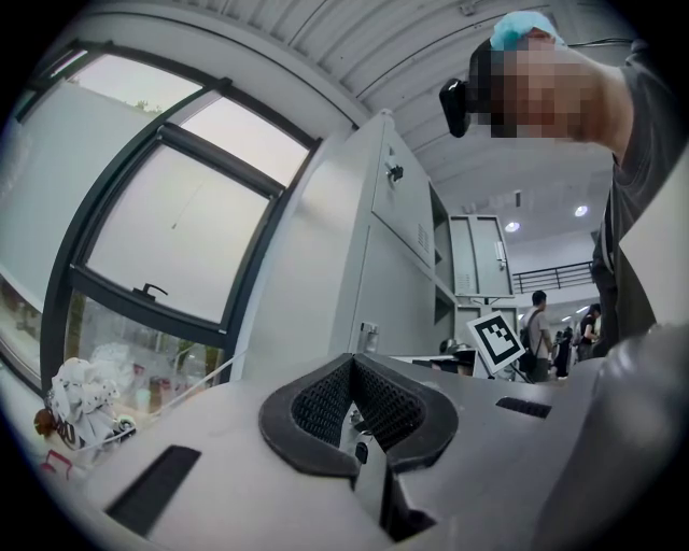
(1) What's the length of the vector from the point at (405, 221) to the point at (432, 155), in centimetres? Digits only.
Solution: 160.1
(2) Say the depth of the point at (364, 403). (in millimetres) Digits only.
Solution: 88
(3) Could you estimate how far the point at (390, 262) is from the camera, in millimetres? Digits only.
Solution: 276
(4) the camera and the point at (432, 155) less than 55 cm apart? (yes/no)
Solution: No.
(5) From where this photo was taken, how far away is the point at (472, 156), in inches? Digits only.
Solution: 45.8
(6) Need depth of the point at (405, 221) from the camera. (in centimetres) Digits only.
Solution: 34.4
